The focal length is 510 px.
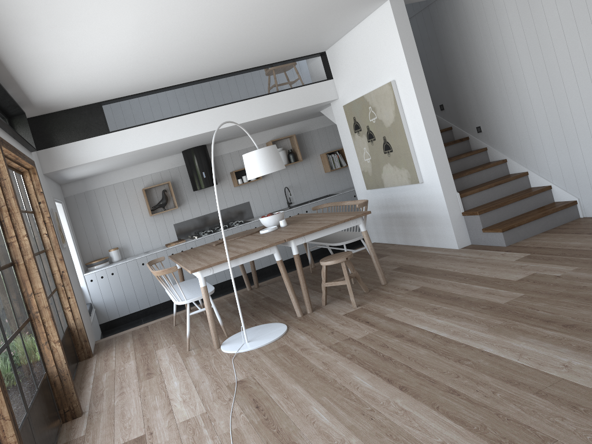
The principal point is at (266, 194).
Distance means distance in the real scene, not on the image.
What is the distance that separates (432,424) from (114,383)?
300 cm

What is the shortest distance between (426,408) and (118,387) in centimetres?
276

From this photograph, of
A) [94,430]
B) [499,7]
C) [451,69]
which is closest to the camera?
[94,430]

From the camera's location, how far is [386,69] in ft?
19.6

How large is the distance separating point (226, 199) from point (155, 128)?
8.08 ft

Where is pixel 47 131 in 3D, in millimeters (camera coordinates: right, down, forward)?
(-2646, -762, 6171)

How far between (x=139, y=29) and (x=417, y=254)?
3.91 m

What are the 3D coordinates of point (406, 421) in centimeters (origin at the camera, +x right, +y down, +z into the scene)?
(70, 113, 253)

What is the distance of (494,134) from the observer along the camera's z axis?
6341 millimetres

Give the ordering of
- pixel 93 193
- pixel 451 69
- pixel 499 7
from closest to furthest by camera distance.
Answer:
pixel 499 7 → pixel 451 69 → pixel 93 193

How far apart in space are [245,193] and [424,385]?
243 inches

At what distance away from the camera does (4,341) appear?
3.01m

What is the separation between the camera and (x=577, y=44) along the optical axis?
196 inches

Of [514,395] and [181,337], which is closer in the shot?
[514,395]

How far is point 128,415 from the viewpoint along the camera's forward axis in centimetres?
366

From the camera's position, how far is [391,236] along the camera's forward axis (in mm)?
6984

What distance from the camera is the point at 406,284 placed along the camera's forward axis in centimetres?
489

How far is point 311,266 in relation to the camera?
6.64 metres

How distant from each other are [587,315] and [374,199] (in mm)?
4105

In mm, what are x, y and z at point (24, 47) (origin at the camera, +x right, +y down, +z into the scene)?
(-1867, -1136, 3934)

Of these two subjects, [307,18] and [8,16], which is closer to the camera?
[8,16]

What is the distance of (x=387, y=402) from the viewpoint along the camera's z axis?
2.78 meters

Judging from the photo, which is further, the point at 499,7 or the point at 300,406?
the point at 499,7
